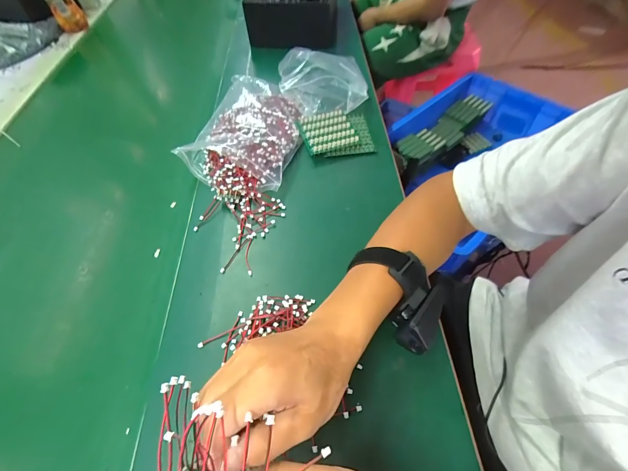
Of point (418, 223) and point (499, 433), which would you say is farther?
point (499, 433)

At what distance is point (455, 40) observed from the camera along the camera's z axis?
1119 millimetres

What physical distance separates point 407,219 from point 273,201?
18.5cm

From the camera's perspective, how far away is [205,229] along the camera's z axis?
1.291ft

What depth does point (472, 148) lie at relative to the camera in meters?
1.003

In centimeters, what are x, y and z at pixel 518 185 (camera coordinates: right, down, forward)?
(18.2, -4.4, 26.5)

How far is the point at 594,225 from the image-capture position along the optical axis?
25.0cm

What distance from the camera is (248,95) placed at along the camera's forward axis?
0.492m

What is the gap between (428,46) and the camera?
1.086 meters

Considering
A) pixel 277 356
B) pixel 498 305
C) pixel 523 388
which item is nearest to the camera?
pixel 277 356

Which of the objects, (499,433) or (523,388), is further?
(499,433)

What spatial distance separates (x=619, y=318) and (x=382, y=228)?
0.200 meters

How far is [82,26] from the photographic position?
0.804 meters

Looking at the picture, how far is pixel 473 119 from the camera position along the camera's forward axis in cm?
100.3

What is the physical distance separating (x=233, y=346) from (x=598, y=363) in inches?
12.67

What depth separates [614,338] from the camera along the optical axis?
0.233 m

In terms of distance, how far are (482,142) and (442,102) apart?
198 mm

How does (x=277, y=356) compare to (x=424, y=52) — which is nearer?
(x=277, y=356)

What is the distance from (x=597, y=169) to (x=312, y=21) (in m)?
0.720

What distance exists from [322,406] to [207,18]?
3.509 ft

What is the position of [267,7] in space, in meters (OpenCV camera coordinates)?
(-0.102, -0.495, 0.643)

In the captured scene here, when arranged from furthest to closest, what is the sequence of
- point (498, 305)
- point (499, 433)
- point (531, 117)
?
point (531, 117) > point (498, 305) > point (499, 433)

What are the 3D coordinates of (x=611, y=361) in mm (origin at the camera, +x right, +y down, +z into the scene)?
(238, 101, 240)
